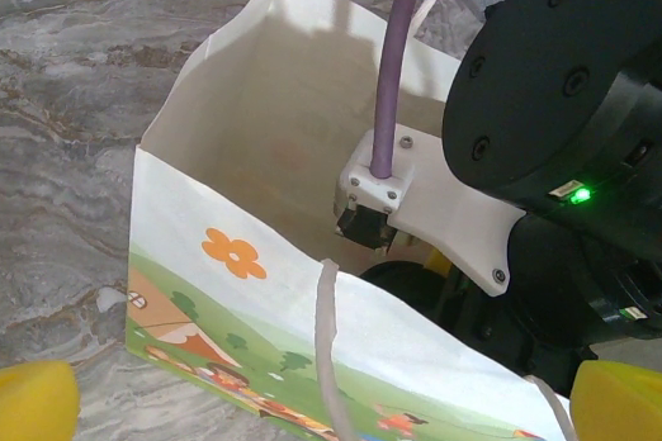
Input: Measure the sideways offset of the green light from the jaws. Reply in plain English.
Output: In the left-right direction, the green light is displaced from the claw by 5.6 centimetres to the right.
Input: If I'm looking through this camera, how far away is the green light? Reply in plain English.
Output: In this image, the depth of the green light is roughly 10.7 centimetres.
